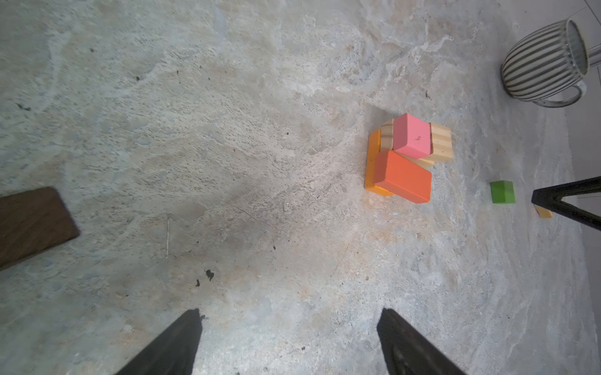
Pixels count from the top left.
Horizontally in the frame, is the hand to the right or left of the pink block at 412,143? Left
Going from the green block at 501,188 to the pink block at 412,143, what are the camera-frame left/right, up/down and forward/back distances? 204 mm to the left, then 29 mm up, then 125 mm back
